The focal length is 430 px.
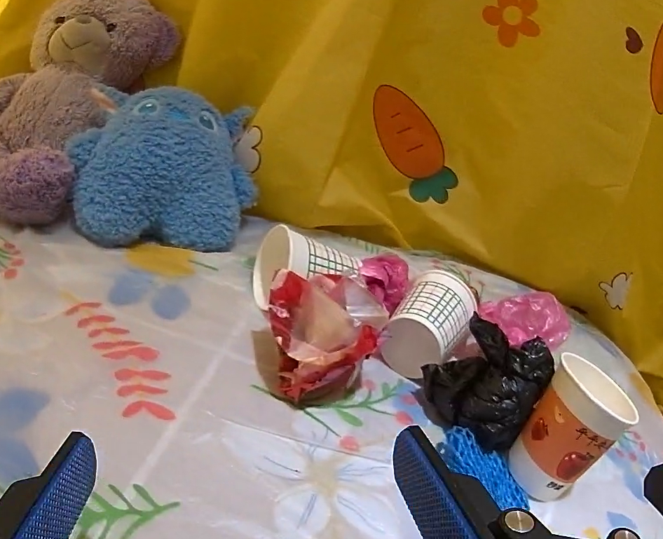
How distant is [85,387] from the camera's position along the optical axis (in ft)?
0.662

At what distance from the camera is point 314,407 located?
0.254 m

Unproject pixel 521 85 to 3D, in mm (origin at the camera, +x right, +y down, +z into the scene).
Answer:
(242, -229, 457)

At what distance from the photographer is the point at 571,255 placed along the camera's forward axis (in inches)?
19.58

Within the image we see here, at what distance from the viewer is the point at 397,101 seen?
49.8 cm

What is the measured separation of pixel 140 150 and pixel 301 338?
0.243 meters

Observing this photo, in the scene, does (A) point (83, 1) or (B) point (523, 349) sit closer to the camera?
(B) point (523, 349)

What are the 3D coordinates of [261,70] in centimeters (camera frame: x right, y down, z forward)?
(-7.3, -24.0, 46.8)

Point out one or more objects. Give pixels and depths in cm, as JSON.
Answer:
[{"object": "knotted black bag", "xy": [489, 385], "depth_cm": 25.5}, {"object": "carrot curtain", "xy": [460, 53], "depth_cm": 47.5}, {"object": "crumpled red wrapper", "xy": [320, 340], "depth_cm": 24.4}]

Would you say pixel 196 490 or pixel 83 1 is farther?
pixel 83 1

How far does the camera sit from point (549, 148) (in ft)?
1.503

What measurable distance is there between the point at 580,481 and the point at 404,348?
0.600 ft

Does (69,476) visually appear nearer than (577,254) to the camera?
Yes

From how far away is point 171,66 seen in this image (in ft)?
1.628

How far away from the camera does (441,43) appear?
47.1 centimetres

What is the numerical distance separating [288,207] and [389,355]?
0.730 feet

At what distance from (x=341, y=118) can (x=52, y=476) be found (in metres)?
0.405

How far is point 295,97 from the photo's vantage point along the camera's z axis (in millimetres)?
418
